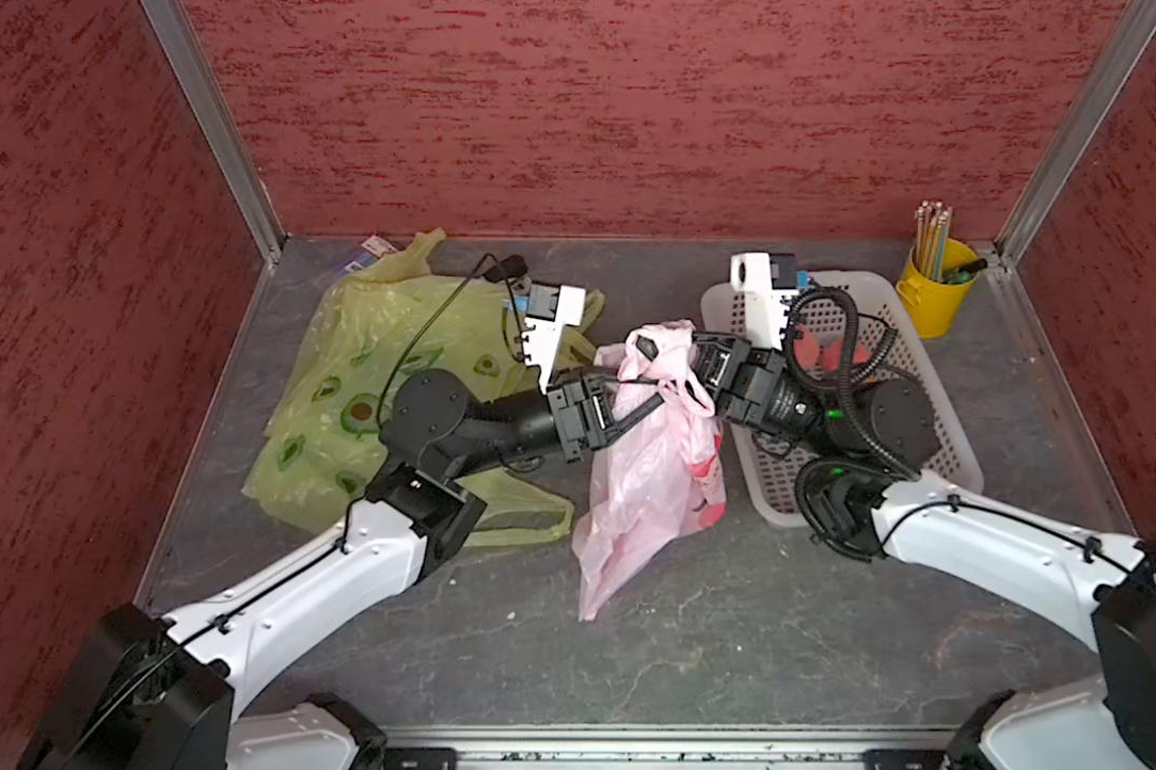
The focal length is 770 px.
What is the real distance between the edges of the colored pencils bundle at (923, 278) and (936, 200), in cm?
10.7
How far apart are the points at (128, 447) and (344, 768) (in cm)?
49.0
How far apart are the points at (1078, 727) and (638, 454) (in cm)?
36.4
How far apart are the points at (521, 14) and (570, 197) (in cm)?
30.5
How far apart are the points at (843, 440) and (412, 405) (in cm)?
32.6
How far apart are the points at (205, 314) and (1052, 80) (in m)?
1.208
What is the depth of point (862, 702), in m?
0.813
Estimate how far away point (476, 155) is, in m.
1.138
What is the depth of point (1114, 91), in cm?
102.6
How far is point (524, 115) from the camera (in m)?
1.079
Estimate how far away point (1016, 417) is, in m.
1.041
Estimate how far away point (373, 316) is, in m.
1.017
